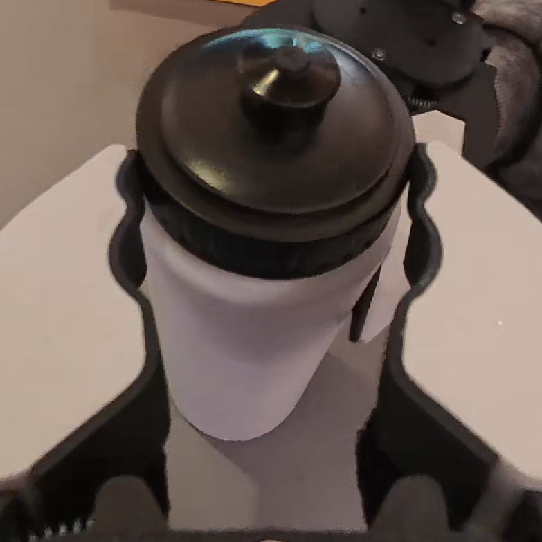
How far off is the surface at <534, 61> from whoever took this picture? 0.289 m.
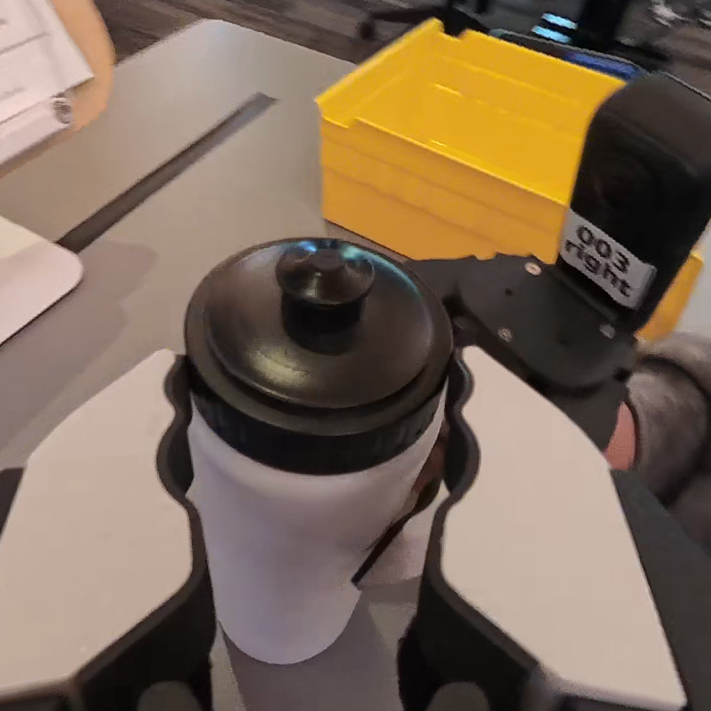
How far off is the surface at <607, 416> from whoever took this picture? 0.206 m.
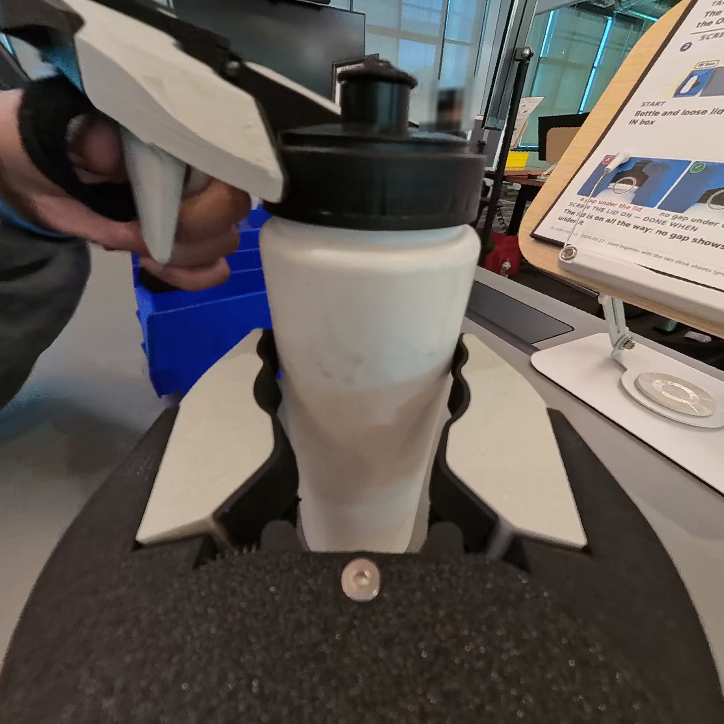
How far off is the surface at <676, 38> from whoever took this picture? 0.248 m.
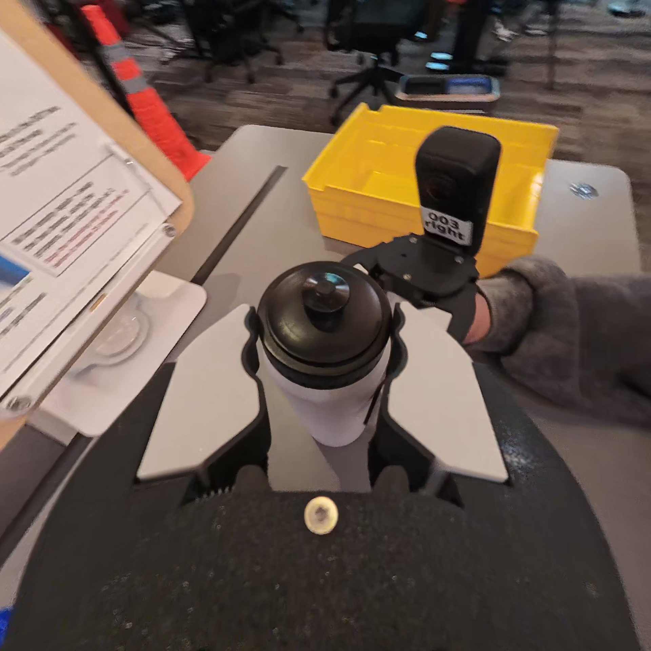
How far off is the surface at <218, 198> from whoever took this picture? 0.520 m.
